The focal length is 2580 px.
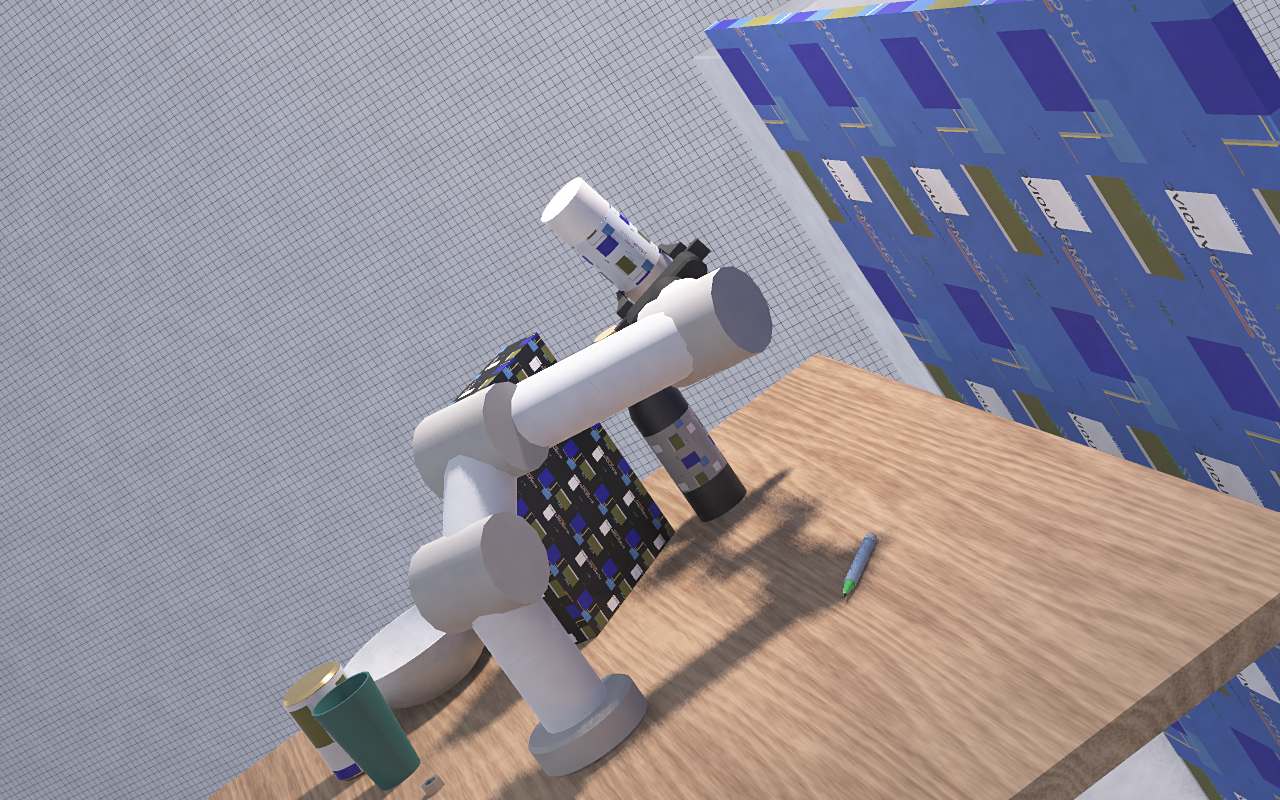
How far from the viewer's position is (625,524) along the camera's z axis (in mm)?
2770

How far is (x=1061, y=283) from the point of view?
2.447m

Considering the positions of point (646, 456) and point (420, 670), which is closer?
point (420, 670)

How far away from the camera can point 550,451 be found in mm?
2719

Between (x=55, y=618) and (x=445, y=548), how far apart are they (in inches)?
157.43

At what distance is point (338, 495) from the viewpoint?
5684 millimetres

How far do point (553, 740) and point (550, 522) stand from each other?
36.7 cm

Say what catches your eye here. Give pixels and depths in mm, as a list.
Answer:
- bowl [423, 669]: 2766 mm
- marker [859, 562]: 2370 mm

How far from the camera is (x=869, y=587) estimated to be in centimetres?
232.7

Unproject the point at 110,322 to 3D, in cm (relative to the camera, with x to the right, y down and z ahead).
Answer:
(-116.3, -17.0, 567.1)

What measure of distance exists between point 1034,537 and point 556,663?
1.503ft

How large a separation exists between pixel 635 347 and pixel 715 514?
0.418m

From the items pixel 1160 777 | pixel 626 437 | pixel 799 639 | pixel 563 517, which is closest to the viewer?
pixel 799 639

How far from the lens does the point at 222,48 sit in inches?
206.87

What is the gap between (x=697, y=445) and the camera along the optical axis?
2767mm

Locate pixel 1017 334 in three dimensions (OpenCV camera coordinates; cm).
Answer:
(39.5, -6.8, 269.8)

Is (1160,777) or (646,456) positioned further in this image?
(646,456)

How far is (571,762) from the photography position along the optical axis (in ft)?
7.718
